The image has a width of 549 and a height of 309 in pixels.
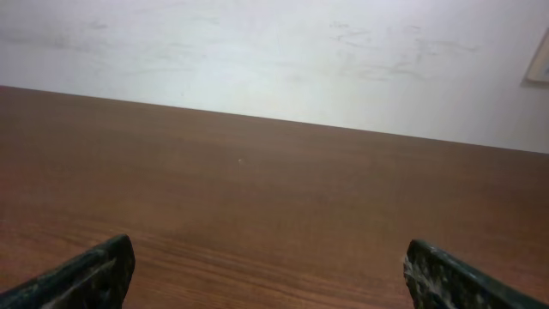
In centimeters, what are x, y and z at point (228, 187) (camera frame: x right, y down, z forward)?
(-6.5, 5.1, 41.2)

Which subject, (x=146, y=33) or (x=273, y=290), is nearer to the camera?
(x=273, y=290)

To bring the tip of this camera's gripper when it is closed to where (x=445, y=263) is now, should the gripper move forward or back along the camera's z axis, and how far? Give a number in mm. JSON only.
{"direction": "back", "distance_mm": 20}

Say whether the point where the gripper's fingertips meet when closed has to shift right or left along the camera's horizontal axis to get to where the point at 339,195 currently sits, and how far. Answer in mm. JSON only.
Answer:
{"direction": "right", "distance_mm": 98}

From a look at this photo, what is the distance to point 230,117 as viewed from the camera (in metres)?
0.643

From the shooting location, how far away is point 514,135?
55.2 centimetres

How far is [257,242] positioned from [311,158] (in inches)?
8.50

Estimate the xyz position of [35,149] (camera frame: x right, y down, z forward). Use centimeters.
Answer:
(-41.1, -0.6, 47.9)

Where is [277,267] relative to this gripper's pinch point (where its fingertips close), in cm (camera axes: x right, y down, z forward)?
(0.6, 8.6, 19.9)

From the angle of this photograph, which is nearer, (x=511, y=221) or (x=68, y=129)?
(x=511, y=221)

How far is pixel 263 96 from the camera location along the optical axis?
62.2 cm

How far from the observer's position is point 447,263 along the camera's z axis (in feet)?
0.245

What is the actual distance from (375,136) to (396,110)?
6.9 cm

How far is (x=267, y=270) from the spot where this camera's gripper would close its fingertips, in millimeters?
213

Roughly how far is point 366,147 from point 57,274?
53.3 centimetres

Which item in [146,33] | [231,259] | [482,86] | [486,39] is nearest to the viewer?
[231,259]

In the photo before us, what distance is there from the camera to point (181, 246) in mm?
311

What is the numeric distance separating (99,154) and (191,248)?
0.284 meters

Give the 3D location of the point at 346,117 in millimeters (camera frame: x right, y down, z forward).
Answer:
(162, -78, 605)

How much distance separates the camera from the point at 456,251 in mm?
325

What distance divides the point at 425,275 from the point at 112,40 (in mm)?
746

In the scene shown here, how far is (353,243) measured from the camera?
12.93 inches

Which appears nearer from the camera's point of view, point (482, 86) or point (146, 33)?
point (482, 86)

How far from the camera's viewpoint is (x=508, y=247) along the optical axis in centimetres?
33.4

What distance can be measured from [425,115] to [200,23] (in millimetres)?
503

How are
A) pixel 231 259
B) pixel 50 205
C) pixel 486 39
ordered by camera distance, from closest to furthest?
1. pixel 231 259
2. pixel 50 205
3. pixel 486 39

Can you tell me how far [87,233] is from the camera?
1.054 ft
